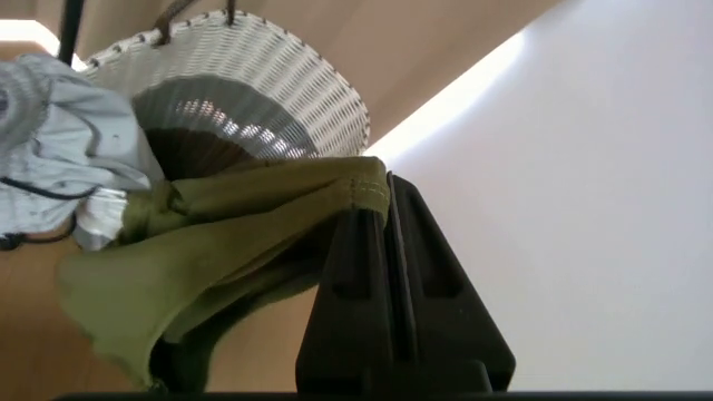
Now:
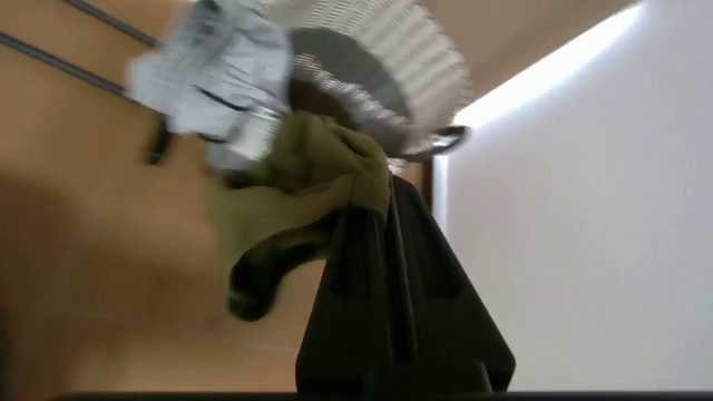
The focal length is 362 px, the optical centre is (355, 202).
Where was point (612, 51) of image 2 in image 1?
[503, 81]
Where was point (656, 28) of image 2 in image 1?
[537, 59]
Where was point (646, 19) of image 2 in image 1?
[528, 51]
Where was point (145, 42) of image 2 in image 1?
out of view
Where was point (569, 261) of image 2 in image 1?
[491, 292]
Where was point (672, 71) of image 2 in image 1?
[556, 100]
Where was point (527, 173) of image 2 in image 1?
[442, 204]
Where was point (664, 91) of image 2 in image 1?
[552, 119]
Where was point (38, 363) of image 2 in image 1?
out of view
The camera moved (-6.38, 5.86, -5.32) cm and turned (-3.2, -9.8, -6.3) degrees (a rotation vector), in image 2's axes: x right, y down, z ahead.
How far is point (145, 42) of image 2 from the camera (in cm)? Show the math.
Same point in image 1: out of view, so can't triangulate
Depth by eye ≈ 75.9 cm
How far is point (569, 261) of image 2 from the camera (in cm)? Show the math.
Same point in image 1: (491, 292)
Lens distortion: small
With the camera's turn undone = (491, 292) rotated by (3.2, 9.8, 6.3) degrees = (554, 296)
Parallax in y = 296 − 261 = 35 px
Pixels from centre = 296 − 202 = 94 px
Depth = (focal length × move down − pixels from centre × move ahead) ÷ parallax = (362 × 5.86 − 94 × (-5.32)) ÷ 35 = (2121.32 − (-500.08)) ÷ 35 = 2621.4 ÷ 35 = 74.9 cm
